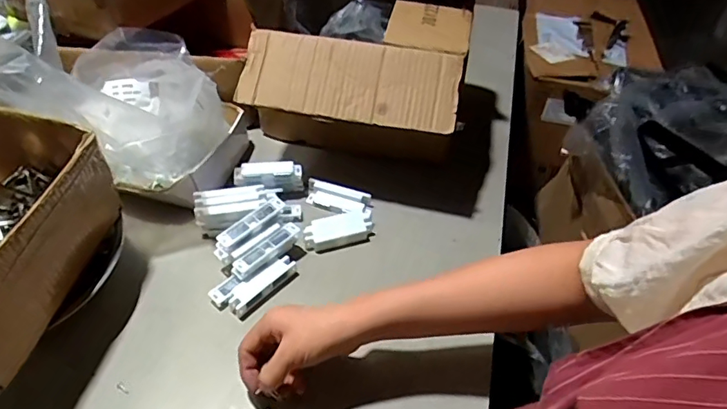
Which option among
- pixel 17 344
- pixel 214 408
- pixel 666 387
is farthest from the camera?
pixel 214 408

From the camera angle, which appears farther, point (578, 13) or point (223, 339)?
point (578, 13)

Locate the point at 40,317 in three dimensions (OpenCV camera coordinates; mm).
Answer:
(-306, 107, 476)

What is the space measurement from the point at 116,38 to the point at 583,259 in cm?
64.6

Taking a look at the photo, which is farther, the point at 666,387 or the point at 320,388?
the point at 320,388

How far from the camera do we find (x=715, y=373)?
0.23 m

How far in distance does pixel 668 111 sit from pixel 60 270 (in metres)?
0.93

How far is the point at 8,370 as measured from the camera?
1.452ft

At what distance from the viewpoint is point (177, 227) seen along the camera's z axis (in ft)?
2.25

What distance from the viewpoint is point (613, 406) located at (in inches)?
9.79

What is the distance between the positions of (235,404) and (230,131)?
0.40m

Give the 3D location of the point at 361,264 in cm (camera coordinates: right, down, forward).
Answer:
(-0.3, 8.0, 68.8)

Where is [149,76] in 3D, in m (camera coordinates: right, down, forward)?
(-0.289, -0.172, 0.680)

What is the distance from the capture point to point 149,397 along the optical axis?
0.53m

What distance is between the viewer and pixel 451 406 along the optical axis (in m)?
0.54

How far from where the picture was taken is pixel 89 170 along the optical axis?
515 millimetres

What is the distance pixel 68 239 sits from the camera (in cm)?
50.7

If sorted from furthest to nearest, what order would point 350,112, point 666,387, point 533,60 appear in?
point 533,60 → point 350,112 → point 666,387

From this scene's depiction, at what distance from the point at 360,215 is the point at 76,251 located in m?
0.35

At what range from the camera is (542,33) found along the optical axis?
52.41 inches

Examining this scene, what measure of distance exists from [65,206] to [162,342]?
0.18 meters

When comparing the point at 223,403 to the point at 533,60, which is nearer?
the point at 223,403

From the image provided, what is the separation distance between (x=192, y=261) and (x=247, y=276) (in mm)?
88
